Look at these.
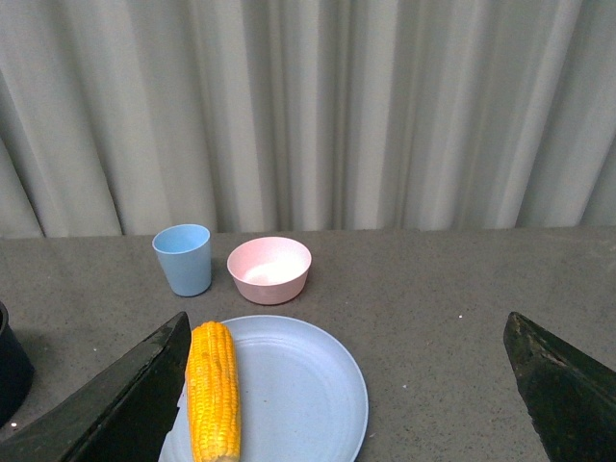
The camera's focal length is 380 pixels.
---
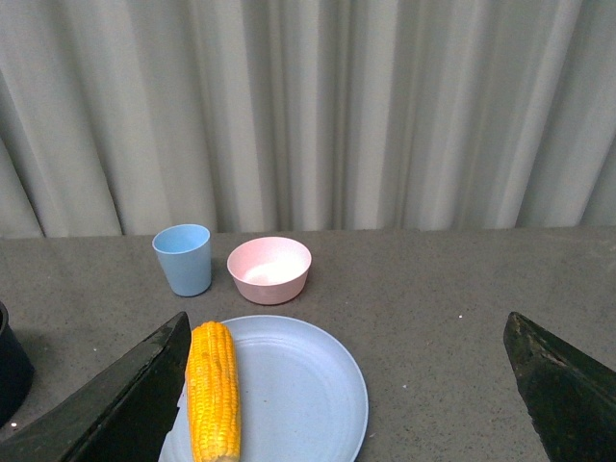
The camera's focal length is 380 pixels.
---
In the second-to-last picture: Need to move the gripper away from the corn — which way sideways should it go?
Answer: right
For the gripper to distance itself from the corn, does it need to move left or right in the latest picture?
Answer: right
